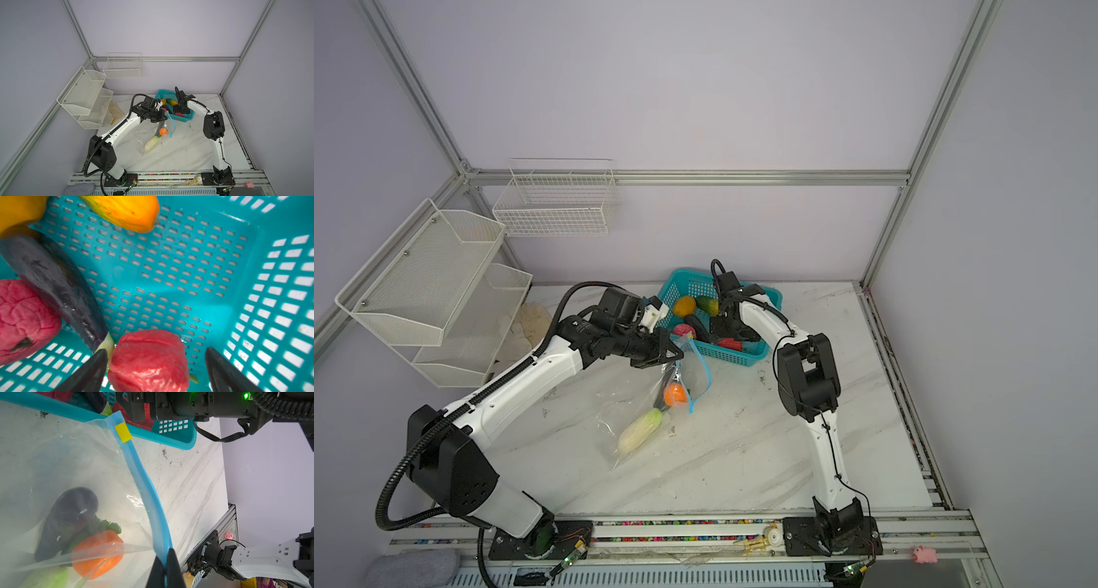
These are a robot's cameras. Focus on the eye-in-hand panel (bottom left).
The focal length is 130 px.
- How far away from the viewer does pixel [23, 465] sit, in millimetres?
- 203 mm
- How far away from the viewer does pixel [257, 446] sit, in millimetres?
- 518 mm
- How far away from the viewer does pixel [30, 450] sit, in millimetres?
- 205 mm
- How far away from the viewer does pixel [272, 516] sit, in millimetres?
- 589 mm
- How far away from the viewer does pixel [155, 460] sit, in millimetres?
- 345 mm
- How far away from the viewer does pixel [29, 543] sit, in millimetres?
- 211 mm
